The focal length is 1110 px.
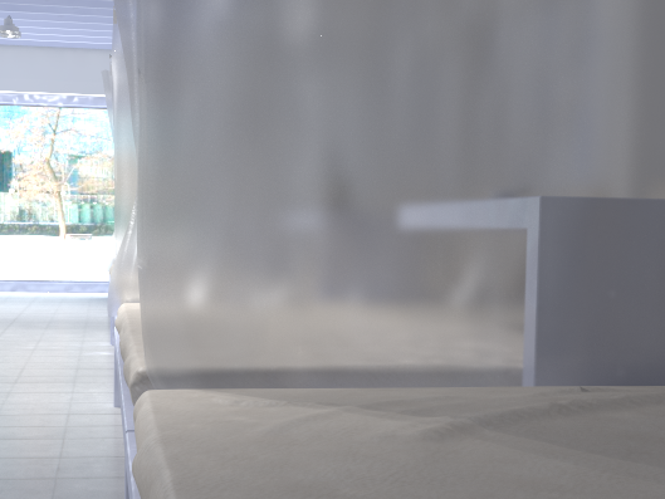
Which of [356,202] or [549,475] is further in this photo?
[356,202]

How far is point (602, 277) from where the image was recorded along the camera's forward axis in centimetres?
219

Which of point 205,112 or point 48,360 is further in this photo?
point 48,360

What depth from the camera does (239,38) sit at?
80.6 inches

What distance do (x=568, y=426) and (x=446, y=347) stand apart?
607 millimetres

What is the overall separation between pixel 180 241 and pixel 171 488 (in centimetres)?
92

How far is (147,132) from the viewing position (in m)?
2.02

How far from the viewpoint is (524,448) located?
139 cm

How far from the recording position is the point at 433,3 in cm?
212

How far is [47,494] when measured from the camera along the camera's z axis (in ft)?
9.01

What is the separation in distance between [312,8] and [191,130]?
0.32m

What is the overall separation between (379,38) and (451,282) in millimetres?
476

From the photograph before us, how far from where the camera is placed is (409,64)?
211 centimetres

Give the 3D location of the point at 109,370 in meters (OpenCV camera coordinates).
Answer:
(-1.05, 0.57, 5.21)

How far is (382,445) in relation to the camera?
137cm

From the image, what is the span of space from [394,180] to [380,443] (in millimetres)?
798

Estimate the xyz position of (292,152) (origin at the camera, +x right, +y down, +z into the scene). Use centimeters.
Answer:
(-7, -18, 206)

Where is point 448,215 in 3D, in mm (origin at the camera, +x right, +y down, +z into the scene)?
(220, -64, 2140)

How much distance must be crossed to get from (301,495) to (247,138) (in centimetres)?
104

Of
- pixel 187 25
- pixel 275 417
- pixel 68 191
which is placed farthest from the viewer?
pixel 68 191

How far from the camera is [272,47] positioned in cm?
207

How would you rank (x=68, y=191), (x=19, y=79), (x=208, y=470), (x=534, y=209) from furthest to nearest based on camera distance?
1. (x=68, y=191)
2. (x=19, y=79)
3. (x=534, y=209)
4. (x=208, y=470)

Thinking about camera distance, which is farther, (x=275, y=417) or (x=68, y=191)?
(x=68, y=191)
